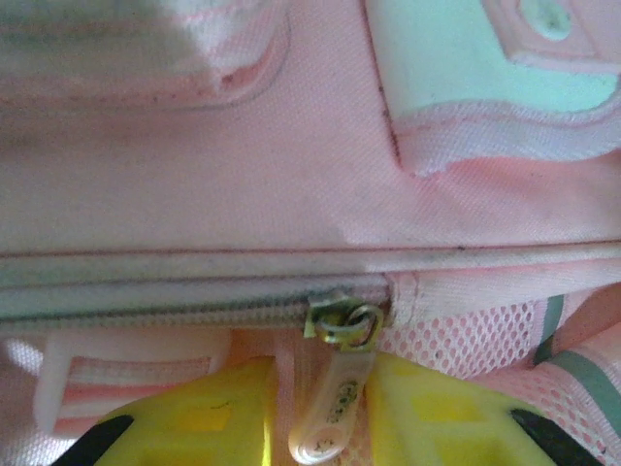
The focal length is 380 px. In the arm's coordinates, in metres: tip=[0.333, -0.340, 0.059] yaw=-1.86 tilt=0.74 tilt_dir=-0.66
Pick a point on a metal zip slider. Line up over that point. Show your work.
Metal zip slider: at (345, 322)
Where the gripper would land: (321, 371)
Offset right in the picture ≈ -0.002 m
Offset up in the picture ≈ 0.012 m
Picture right, in the arm's axes = (cos(yaw), sin(yaw)) = (cos(-1.86), sin(-1.86)) = (-0.285, -0.958)
Picture up, in the arm's axes = (-sin(yaw), cos(yaw)) = (0.958, -0.285)
Move = offset right × picture right + offset up × picture up = -0.002 × (-0.285, -0.958) + 0.012 × (0.958, -0.285) = (0.012, -0.002) m
Target = tip + move = (0.333, -0.340) + (0.012, -0.002) = (0.345, -0.342) m
Distance to move = √(0.012² + (-0.002)²) = 0.012 m
Already lined up (within 0.02 m)? 0.012 < 0.02, so yes
